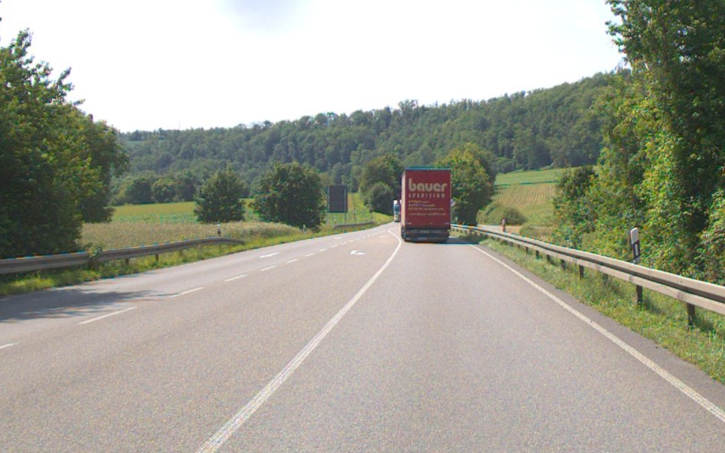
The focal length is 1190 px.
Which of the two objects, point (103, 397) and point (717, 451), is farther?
point (103, 397)

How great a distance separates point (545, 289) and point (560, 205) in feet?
122

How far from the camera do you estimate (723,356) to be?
1195cm

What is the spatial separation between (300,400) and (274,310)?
31.3ft

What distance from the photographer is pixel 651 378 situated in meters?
11.3

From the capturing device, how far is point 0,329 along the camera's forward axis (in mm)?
17879

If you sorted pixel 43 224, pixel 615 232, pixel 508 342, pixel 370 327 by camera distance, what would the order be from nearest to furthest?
pixel 508 342, pixel 370 327, pixel 43 224, pixel 615 232

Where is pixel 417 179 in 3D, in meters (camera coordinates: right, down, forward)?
(3.05, -2.40, 65.10)

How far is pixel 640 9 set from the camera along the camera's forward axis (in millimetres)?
30809

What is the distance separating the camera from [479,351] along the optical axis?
1362 cm

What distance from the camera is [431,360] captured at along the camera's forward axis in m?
12.7

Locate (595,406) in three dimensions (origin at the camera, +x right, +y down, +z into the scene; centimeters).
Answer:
(191, 141, 971)

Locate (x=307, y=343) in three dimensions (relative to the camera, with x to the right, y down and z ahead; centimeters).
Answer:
(-65, 136, 1457)

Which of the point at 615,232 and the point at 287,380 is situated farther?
the point at 615,232

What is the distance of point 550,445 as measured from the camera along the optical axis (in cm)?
794

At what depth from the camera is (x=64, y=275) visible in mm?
33002

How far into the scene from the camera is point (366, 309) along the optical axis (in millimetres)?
19657

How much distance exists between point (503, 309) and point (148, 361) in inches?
324

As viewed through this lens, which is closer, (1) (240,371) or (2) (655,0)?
(1) (240,371)

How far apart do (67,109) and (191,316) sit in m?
23.4

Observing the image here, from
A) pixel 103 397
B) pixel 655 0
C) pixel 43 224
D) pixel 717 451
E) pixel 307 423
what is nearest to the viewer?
pixel 717 451

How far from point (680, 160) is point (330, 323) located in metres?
15.7

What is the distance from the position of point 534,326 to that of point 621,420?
7.84 m
